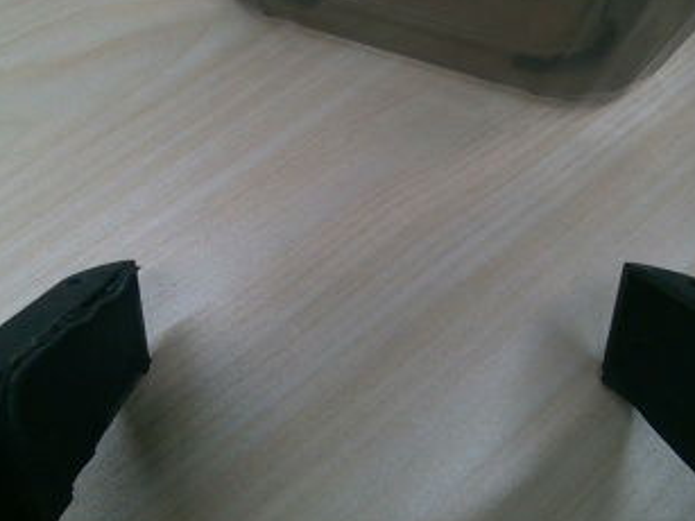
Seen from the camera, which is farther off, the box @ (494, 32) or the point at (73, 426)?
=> the box @ (494, 32)
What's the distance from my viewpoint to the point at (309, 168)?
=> 0.121 meters
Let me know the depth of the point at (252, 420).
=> 0.096 meters
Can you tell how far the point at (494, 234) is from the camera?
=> 0.115 meters
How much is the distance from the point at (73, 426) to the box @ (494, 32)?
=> 0.140 meters
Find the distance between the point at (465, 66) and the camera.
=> 0.136 meters
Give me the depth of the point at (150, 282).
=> 0.107 meters
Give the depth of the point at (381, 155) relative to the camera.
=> 0.123 meters
